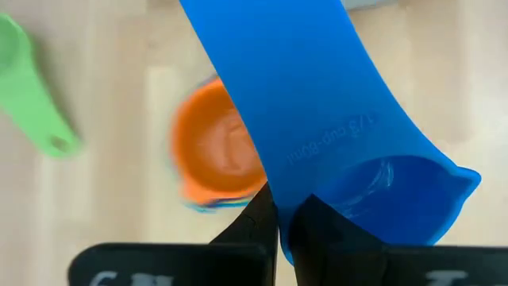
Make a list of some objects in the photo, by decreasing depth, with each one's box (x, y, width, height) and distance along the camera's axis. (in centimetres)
1. green measuring spoon: [0, 14, 80, 143], 20.7 cm
2. orange measuring cup: [170, 79, 97, 126], 17.4 cm

